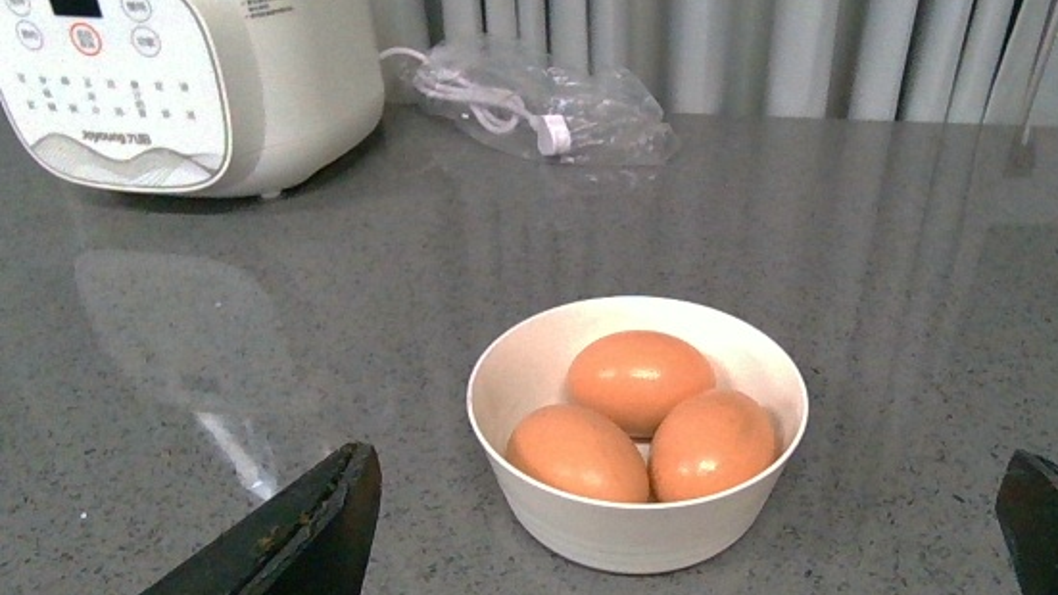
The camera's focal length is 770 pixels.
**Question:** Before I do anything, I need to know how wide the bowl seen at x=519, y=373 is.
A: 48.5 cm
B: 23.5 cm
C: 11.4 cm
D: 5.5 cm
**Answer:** C

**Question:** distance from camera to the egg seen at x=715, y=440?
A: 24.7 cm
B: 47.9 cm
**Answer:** A

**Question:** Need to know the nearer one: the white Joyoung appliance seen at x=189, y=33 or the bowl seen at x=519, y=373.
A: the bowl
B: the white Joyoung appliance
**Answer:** A

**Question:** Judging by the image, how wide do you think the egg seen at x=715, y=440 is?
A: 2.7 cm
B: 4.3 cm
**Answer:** B

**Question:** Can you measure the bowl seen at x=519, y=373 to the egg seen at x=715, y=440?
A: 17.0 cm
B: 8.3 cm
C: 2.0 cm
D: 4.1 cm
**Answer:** B

